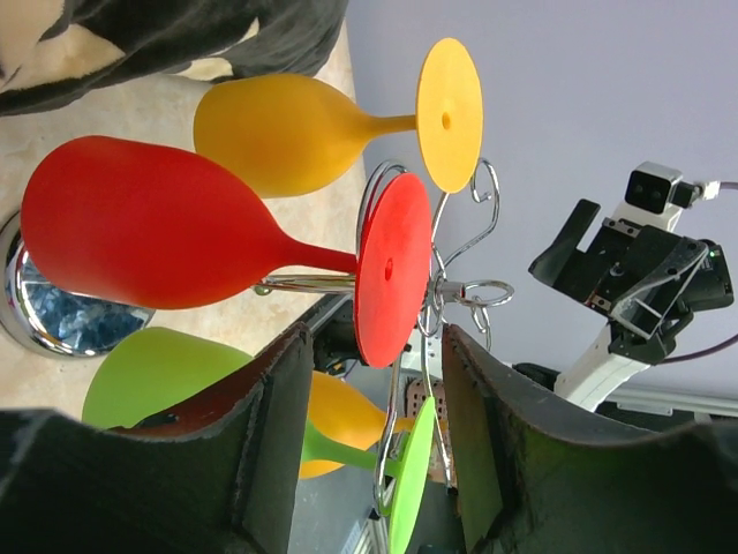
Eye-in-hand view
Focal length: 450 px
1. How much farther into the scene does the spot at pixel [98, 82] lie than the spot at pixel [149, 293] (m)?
0.098
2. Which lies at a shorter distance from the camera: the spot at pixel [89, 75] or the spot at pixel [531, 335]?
spot at pixel [89, 75]
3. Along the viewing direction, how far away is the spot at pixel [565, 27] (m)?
0.759
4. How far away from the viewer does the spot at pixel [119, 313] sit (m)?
0.411
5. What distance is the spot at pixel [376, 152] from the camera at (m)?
0.948
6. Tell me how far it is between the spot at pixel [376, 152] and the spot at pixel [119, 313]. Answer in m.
0.658
